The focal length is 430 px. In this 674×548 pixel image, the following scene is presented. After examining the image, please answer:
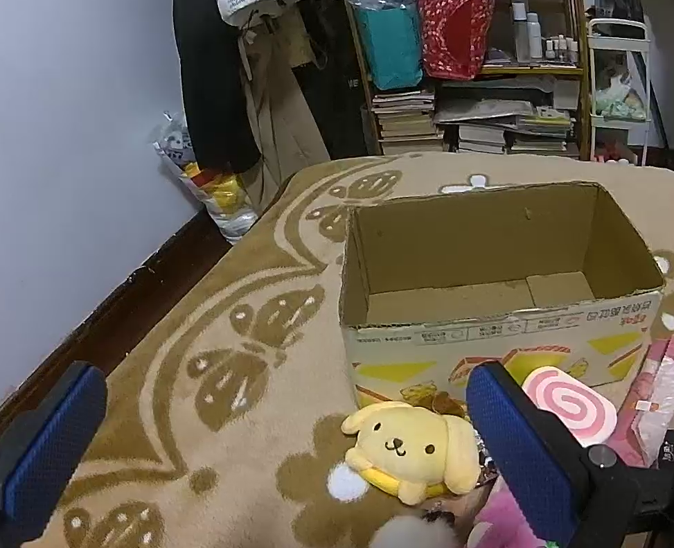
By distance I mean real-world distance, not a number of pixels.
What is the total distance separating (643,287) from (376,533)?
274mm

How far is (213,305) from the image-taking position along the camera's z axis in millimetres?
511

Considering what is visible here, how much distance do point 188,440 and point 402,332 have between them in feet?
0.752

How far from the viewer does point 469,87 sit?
1183 millimetres

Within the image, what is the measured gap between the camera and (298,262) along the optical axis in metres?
0.550

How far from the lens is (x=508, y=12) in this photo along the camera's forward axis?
41.43 inches

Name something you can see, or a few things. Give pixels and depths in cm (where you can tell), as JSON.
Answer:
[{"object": "pink swirl roll squishy", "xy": [571, 402], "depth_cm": 26.2}, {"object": "pink plush", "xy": [497, 544]}, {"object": "yellow dog plush", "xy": [411, 447], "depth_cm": 26.8}, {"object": "pink bag roll", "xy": [653, 392]}]

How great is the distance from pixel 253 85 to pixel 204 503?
3.692ft

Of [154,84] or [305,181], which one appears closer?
[305,181]

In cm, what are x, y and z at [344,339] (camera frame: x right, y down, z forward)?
(0.5, 4.4, 28.6)

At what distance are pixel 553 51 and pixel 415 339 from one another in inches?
47.65

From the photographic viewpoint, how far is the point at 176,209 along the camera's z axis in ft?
4.510

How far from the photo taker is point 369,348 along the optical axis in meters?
0.289

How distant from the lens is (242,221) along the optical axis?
1369mm

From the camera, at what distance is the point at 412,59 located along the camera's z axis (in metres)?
1.091

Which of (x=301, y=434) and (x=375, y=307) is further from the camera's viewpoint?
(x=375, y=307)

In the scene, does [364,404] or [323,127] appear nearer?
[364,404]

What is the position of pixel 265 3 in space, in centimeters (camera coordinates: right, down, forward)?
(-15.6, -64.3, 86.4)
